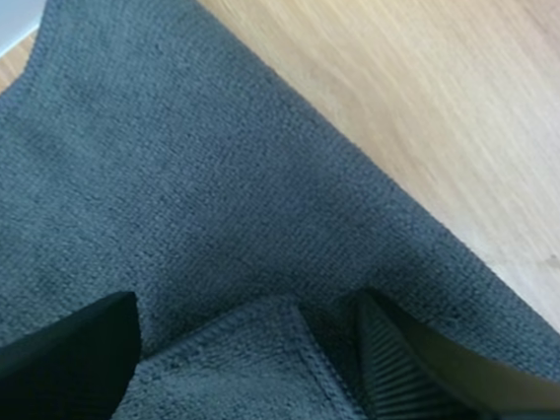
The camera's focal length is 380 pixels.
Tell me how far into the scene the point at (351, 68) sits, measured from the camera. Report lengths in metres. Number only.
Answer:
0.123
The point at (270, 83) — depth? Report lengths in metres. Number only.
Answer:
0.121
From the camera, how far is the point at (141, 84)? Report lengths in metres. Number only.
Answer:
0.123
